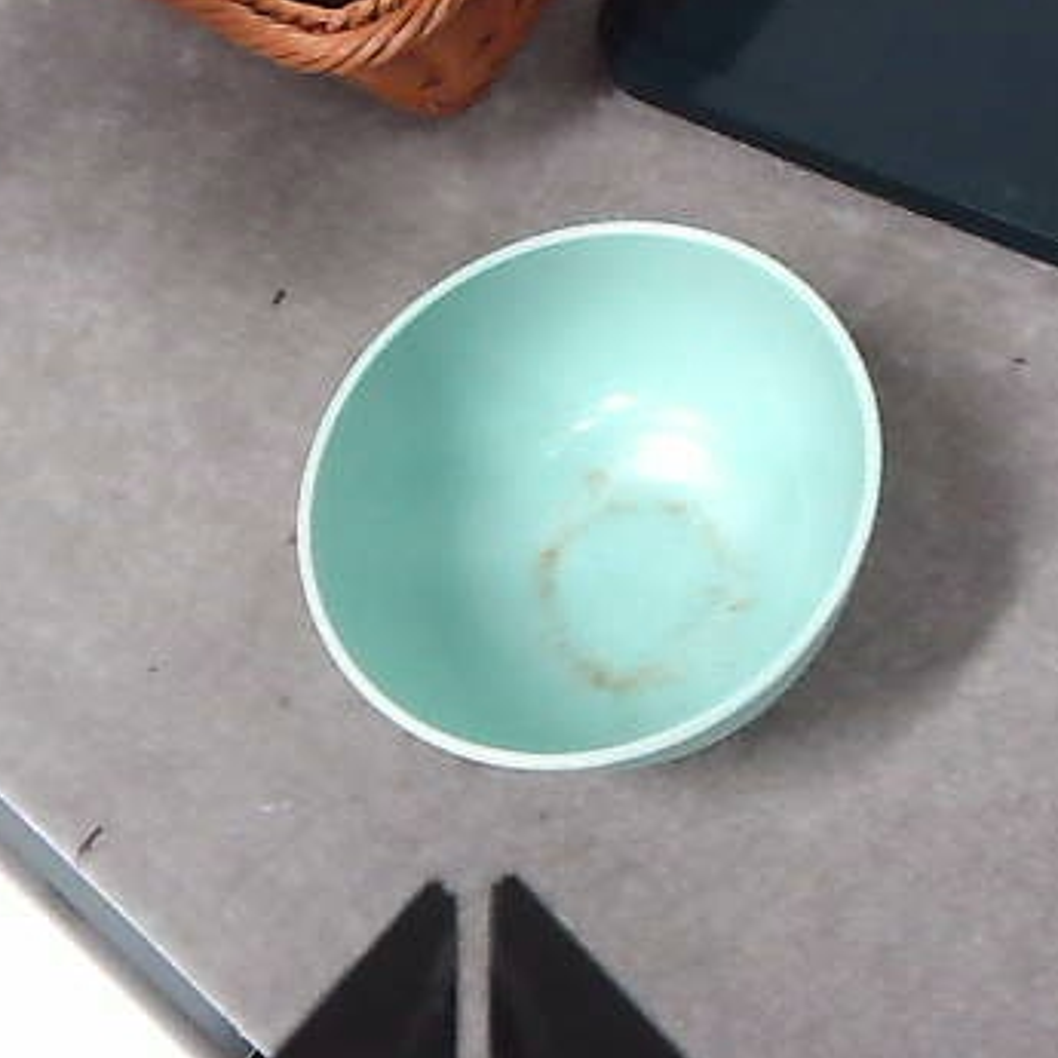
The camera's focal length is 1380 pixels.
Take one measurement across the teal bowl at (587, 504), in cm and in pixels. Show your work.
Actual size ≈ 11.8 cm
Opposite edges: (302, 496), (875, 496)
Size in the image = 875 − 302 = 573 px
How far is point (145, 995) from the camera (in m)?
0.328
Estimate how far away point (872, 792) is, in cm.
28.9
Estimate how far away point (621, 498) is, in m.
0.330
